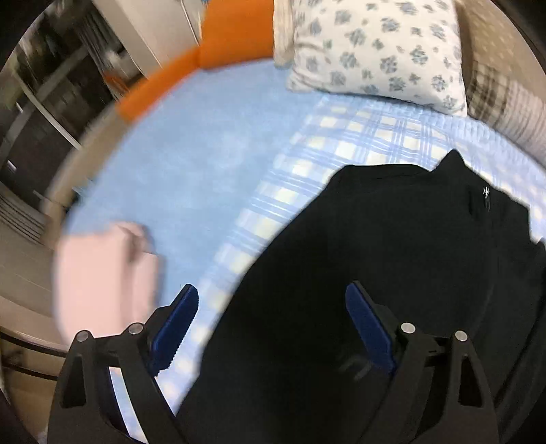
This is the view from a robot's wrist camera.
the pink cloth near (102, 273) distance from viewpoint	28 cm
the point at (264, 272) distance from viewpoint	26 cm
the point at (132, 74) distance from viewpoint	101 cm
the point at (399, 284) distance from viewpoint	19 cm
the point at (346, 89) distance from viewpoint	37 cm
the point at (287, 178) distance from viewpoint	33 cm
